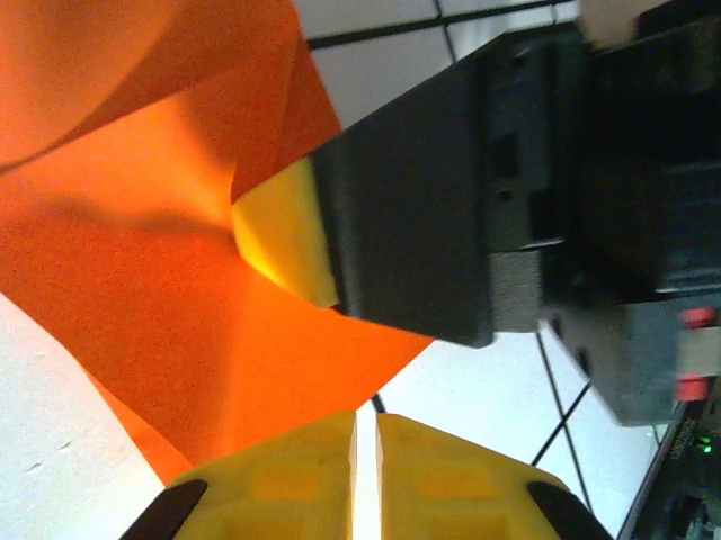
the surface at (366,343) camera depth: 15.0 centimeters
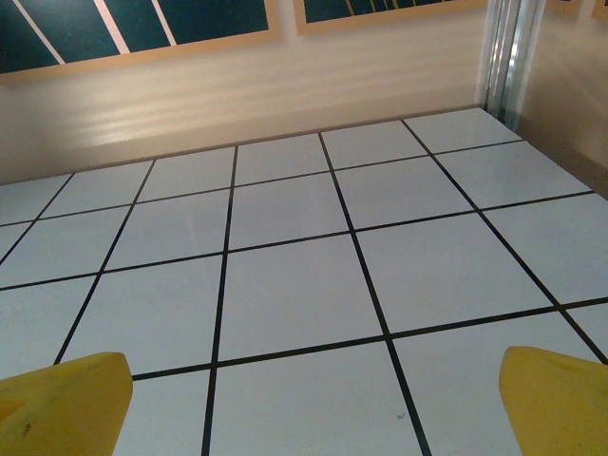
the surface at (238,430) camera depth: 18.2 centimeters
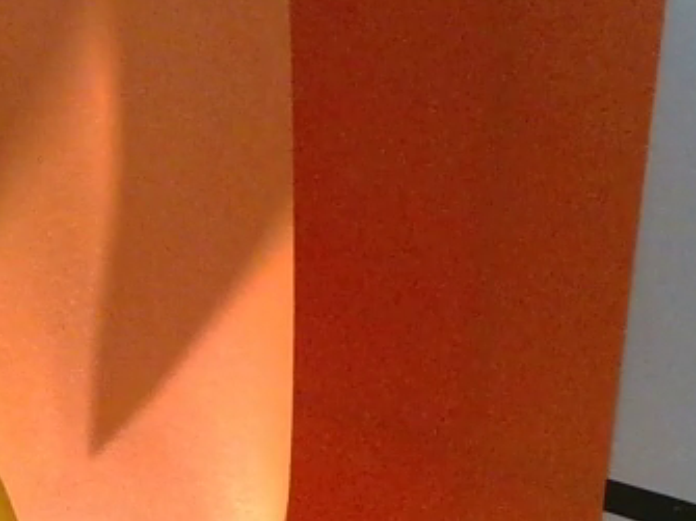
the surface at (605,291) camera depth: 9.5 centimeters
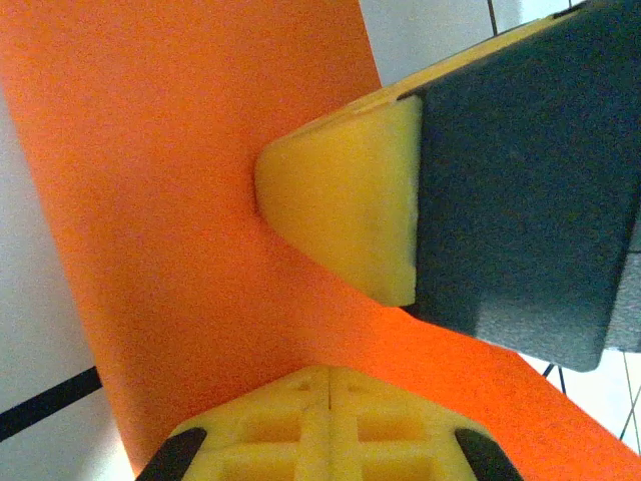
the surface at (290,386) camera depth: 8.0 centimeters
